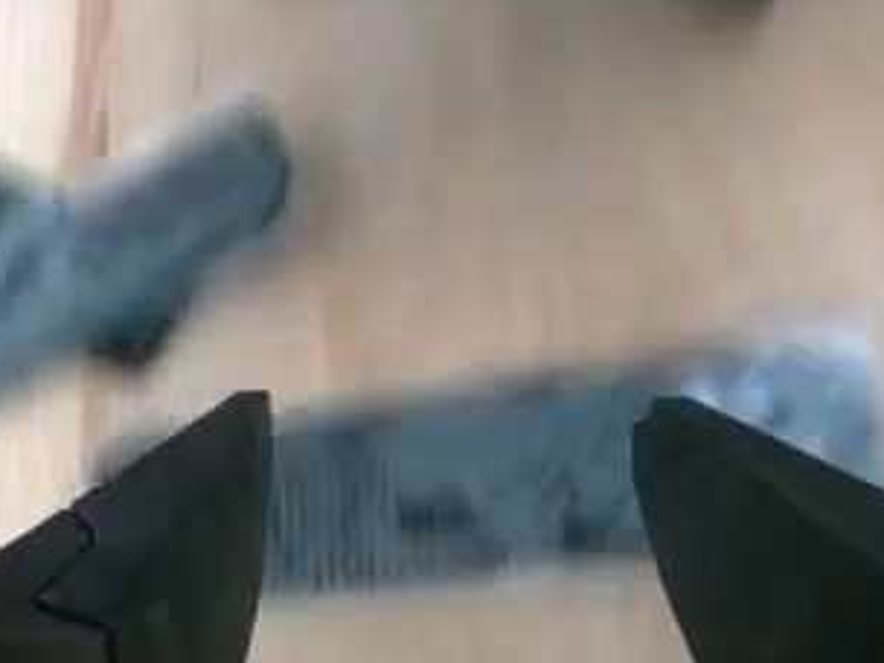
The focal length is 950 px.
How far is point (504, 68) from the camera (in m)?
0.189
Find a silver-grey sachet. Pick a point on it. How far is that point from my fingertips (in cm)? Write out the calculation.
Where the fingertips would meet: pixel (451, 430), depth ~ 10.9 cm
Silver-grey sachet: pixel (501, 466), depth ~ 15.3 cm
Forward = object depth - fingertip depth = 15.3 - 10.9 = 4.4 cm
Right of the fingertips ~ 1.2 cm
Down from the fingertips ~ 1.3 cm
Total distance = sqrt(forward**2 + right**2 + down**2) = sqrt(4.4**2 + 1.2**2 + 1.3**2) = 4.7 cm
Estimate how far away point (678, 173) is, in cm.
16.6
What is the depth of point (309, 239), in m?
0.186
